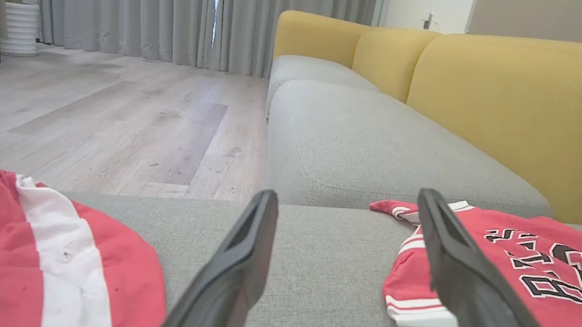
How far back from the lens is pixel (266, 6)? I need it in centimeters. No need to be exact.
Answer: 340 centimeters, roughly.
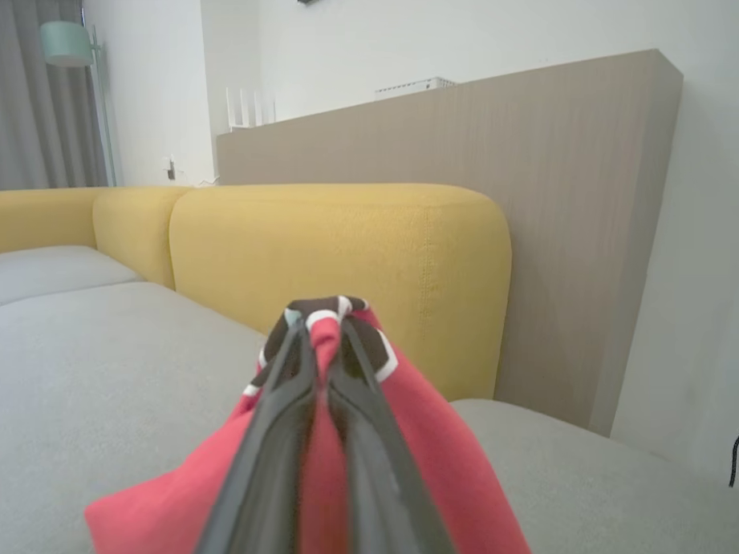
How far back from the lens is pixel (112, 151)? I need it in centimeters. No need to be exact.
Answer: 267 centimeters, roughly.
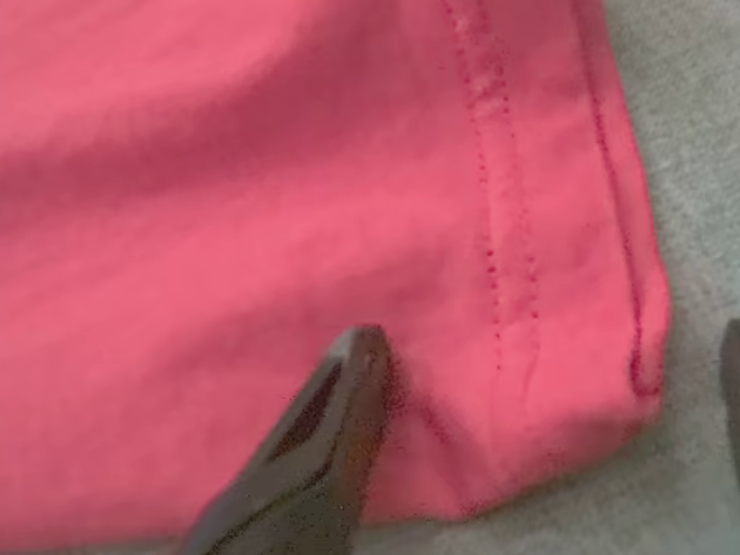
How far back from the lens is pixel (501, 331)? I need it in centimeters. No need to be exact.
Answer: 10 centimeters, roughly.
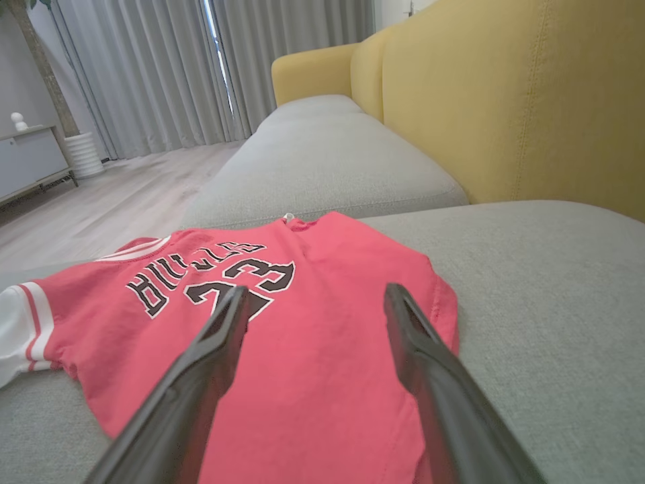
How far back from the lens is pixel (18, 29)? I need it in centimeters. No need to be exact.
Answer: 264 centimeters, roughly.
